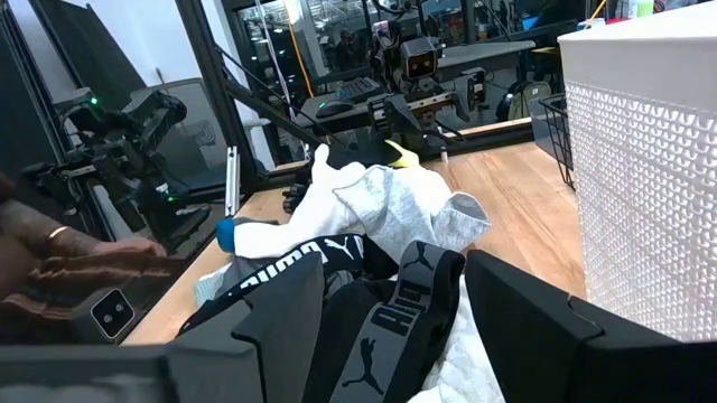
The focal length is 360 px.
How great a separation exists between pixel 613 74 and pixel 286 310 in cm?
16.4

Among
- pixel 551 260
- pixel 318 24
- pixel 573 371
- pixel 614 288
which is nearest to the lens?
pixel 573 371

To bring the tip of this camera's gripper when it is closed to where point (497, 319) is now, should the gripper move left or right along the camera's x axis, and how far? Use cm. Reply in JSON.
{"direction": "right", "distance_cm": 2.1}

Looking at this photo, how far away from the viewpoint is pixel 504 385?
83mm

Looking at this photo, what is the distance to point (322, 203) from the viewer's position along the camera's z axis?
0.40 metres

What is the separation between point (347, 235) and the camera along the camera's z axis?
1.247 ft

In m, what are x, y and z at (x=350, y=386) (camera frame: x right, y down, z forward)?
(-0.009, 0.111, 0.215)

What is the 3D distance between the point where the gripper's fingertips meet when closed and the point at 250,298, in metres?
0.05

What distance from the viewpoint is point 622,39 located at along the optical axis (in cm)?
13.9

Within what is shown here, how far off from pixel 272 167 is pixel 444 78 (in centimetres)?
46.3

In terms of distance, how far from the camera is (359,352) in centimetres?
22.7

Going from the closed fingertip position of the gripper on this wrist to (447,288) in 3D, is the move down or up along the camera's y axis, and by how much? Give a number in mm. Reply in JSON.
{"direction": "down", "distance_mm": 44}

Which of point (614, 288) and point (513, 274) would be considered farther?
point (614, 288)

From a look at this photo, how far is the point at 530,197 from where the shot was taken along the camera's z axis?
48.4cm

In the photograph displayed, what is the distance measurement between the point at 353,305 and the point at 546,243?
0.24 metres

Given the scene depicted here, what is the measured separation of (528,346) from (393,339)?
165 millimetres

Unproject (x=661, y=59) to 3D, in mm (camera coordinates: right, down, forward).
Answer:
(100, -48, 121)

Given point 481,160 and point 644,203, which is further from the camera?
point 481,160

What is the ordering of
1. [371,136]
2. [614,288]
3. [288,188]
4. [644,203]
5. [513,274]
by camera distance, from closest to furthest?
[513,274]
[644,203]
[614,288]
[371,136]
[288,188]

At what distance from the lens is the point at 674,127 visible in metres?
0.12

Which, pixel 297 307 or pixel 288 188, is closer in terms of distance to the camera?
pixel 297 307

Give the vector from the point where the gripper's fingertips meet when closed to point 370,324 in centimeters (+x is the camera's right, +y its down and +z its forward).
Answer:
(-0.7, 6.2, 12.8)

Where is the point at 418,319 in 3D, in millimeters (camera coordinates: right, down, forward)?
(35, 77, 236)

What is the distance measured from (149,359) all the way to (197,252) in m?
0.56

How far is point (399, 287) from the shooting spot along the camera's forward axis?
0.26 meters

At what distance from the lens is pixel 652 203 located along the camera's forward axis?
0.476 feet

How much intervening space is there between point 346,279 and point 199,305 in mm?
193
